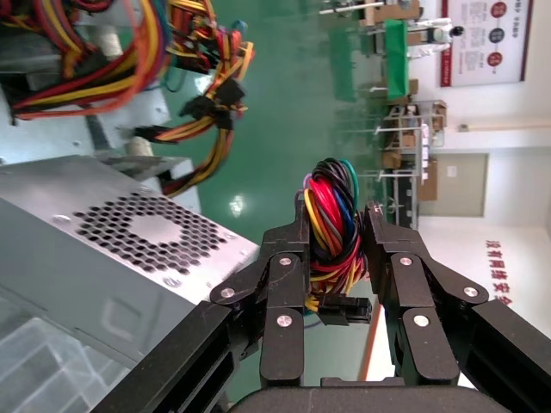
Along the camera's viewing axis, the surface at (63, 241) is 0.21 m out.
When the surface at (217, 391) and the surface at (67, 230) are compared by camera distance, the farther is the surface at (67, 230).
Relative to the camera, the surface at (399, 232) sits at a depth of 0.13 m.
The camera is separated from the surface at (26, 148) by 0.26 m.
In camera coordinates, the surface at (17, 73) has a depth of 0.25 m.
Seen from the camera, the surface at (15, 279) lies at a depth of 0.23 m.
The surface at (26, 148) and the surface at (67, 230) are 0.09 m apart.
